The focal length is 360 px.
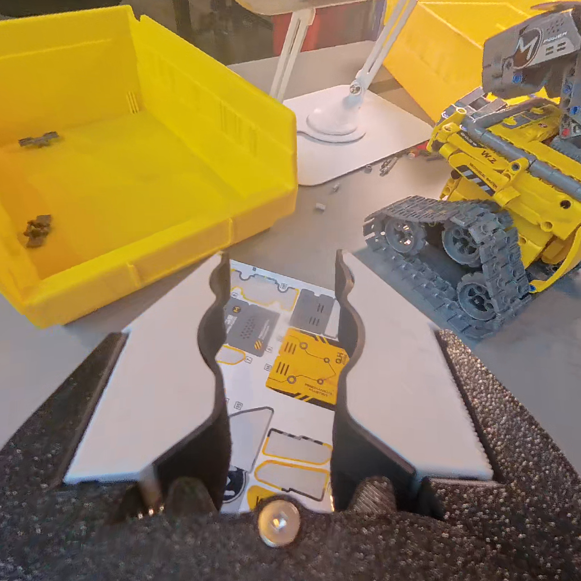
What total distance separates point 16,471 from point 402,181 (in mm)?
399

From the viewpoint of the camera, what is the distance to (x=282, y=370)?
0.24m

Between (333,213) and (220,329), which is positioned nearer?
(220,329)

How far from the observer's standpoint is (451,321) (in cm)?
27.8

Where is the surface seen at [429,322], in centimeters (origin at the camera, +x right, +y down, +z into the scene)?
(3.7, 0.9, 9.8)

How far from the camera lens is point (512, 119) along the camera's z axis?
235 mm

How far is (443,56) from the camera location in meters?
0.43

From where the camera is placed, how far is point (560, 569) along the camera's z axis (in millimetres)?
51

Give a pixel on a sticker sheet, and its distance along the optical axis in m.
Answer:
[279, 352], 0.251 m

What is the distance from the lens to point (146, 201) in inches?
13.43

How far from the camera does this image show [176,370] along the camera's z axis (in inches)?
3.23

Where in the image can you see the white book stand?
[344,123]

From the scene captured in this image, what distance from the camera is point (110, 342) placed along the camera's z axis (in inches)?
3.56

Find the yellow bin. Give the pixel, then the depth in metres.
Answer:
(82, 160), 0.374 metres

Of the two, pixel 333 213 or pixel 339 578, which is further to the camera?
pixel 333 213

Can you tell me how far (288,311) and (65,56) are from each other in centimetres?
35.5

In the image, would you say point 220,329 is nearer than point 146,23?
Yes

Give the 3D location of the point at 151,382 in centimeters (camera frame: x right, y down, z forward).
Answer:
(-3.0, 2.0, 7.9)

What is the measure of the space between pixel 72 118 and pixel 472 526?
19.58 inches

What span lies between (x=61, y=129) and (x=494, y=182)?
1.431 ft
